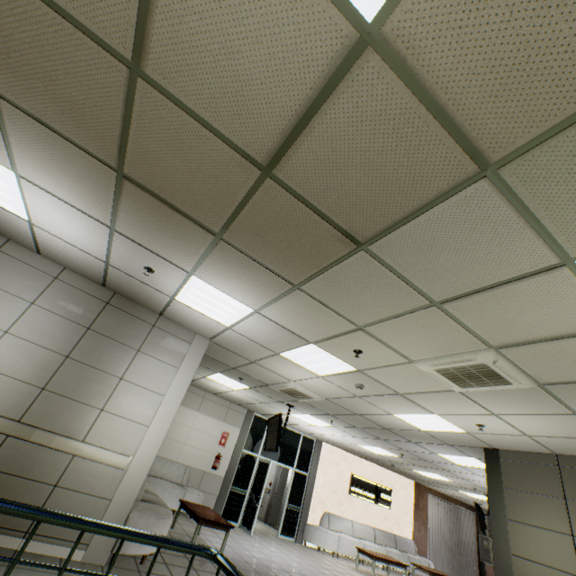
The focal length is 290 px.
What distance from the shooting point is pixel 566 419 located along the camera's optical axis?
13.2 ft

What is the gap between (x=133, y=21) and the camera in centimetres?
159

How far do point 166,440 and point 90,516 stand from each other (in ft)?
17.8

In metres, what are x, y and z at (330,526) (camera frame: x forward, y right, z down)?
(10.45, 1.55, 8.63)

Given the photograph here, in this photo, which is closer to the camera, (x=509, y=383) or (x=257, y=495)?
(x=509, y=383)

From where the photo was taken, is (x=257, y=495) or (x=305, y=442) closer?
(x=257, y=495)

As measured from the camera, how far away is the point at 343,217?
7.44 feet

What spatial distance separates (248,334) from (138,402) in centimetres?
205

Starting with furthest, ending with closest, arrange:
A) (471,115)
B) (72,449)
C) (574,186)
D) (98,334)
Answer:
1. (98,334)
2. (72,449)
3. (574,186)
4. (471,115)

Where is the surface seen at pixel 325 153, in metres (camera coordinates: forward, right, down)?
(1.89, 0.24, -0.88)

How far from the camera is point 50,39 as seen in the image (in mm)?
1790

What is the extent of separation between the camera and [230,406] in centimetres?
1030

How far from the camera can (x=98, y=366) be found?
14.7 feet

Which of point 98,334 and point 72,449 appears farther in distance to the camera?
point 98,334

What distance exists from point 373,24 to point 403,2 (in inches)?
5.6

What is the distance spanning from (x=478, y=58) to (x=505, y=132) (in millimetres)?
414

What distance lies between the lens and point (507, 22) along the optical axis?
1208 millimetres

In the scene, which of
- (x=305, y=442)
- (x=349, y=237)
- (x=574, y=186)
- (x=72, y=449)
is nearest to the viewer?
(x=574, y=186)

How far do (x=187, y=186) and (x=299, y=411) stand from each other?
759 centimetres

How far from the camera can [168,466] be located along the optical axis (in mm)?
8500

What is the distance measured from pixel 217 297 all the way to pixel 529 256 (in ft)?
11.0

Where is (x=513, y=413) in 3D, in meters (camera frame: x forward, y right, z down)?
(4.35, 3.40, 1.90)

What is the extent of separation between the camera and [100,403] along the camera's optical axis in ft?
14.2
